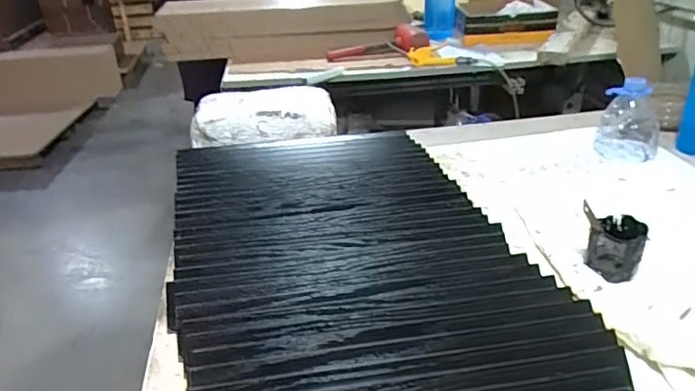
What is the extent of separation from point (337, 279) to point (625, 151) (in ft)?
2.080

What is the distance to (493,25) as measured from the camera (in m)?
1.655

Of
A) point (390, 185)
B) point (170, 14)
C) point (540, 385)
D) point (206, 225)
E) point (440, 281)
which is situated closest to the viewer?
point (540, 385)

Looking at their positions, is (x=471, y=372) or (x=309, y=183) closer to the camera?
(x=471, y=372)

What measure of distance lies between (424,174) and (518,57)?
0.960m

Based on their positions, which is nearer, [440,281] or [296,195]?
[440,281]

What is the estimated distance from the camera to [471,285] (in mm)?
556

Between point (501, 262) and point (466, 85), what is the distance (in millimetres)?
1975

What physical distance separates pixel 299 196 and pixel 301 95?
1.006ft

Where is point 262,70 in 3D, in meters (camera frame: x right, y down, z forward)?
(-0.275, -0.407, 1.688)

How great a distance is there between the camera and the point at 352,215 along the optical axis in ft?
2.289

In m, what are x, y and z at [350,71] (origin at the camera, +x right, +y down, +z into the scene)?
(0.010, -0.380, 1.598)

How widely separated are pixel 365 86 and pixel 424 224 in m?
1.649

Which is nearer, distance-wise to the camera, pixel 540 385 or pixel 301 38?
pixel 540 385

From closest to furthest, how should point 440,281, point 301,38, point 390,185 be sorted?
point 440,281 < point 390,185 < point 301,38

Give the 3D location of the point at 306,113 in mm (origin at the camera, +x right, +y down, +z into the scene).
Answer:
(-73, -145, 918)

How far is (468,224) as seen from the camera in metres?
0.655

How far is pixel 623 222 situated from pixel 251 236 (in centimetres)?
45.5

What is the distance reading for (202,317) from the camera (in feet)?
1.716

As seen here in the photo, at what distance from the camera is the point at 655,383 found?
1.541 feet

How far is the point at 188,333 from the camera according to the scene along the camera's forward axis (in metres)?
0.511

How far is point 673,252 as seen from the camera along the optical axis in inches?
25.47

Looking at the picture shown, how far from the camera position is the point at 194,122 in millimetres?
924
